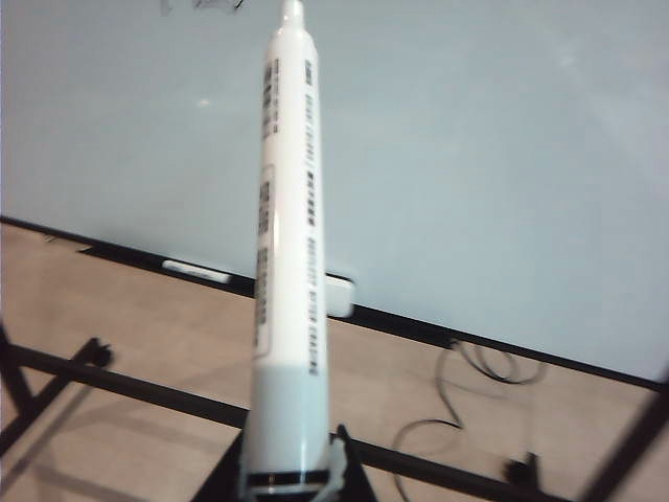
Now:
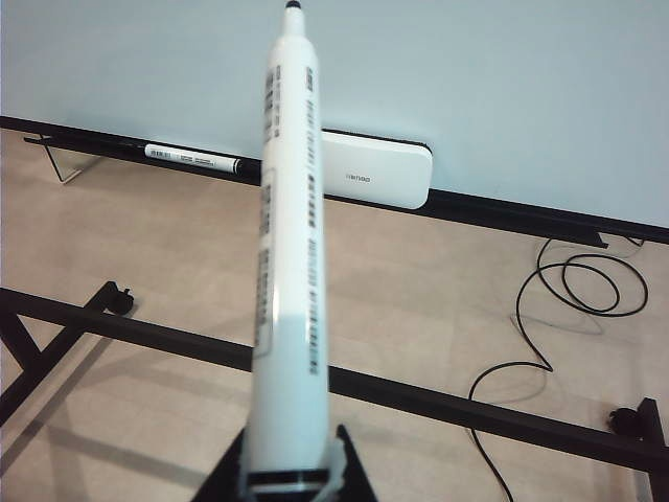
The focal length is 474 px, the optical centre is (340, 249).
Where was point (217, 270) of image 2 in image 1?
[188, 330]
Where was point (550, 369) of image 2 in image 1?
[460, 427]
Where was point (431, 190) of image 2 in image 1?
[355, 306]
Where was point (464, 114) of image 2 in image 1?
[377, 267]
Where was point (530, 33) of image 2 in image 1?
[410, 233]
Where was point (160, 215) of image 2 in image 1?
[138, 277]
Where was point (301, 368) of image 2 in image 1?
moved
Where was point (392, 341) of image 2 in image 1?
[336, 399]
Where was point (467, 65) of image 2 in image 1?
[378, 243]
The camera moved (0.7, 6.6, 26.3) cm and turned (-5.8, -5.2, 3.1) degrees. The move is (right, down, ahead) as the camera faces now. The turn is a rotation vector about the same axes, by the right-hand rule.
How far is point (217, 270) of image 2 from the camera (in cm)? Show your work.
Match in image 1: (188, 330)
Lens distortion: small
With the camera's turn undone = (188, 330) rotated by (5.8, 5.2, -3.1) degrees = (239, 287)
Parallax in x = 239 - 217 = 22 px
Pixels from centre = 239 - 340 = -101 px
Depth = (focal length * move right - pixels from centre * move ahead) / parallax = (474 * 0.7 - (-101) * 26.3) / 22 = (331.8 - (-2656.3)) / 22 = 2988.1 / 22 = 135.8 cm
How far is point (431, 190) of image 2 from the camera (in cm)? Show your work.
Match in image 1: (355, 306)
Lens distortion: small
With the camera's turn undone = (355, 306) rotated by (5.8, 5.2, -3.1) degrees = (400, 256)
Parallax in y = 256 - 190 = 66 px
Pixels from centre = 256 - 249 = 7 px
Depth = (focal length * move down - pixels from centre * move ahead) / parallax = (474 * 6.6 - 7 * 26.3) / 66 = (3128.4 - 184.1) / 66 = 2944.3 / 66 = 44.6 cm
